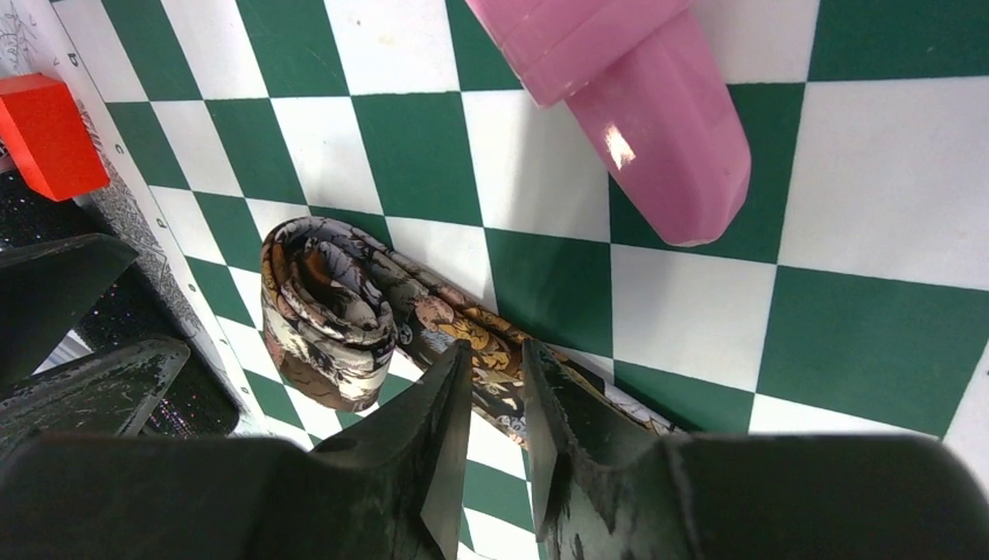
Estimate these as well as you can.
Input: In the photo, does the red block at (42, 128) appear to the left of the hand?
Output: yes
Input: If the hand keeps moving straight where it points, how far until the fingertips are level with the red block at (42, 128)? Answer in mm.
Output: About 115 mm along the axis.
